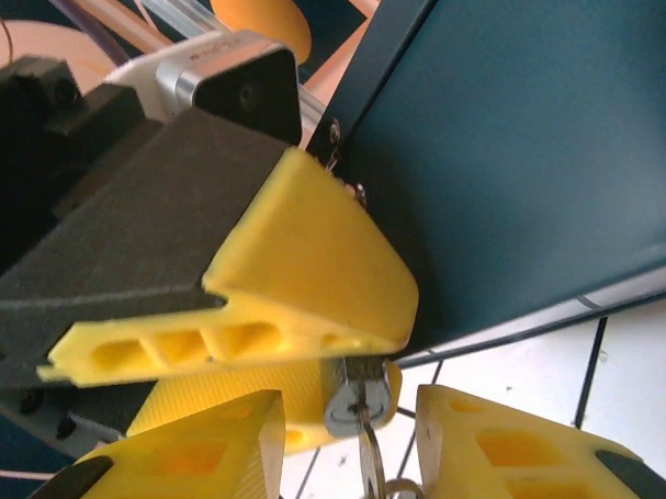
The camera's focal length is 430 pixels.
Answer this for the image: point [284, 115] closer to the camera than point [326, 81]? Yes.
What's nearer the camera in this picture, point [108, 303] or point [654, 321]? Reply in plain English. Between point [654, 321] and point [108, 303], the nearer to the camera turns out to be point [108, 303].
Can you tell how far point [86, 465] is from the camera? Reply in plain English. The distance from the camera to point [86, 465] comes out to 0.063 m.
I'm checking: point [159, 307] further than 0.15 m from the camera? No.
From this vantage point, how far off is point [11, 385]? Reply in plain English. The estimated depth of point [11, 385] from the camera is 0.077 m.
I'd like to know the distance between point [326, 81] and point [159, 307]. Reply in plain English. Point [326, 81] and point [159, 307] are 0.720 m apart.
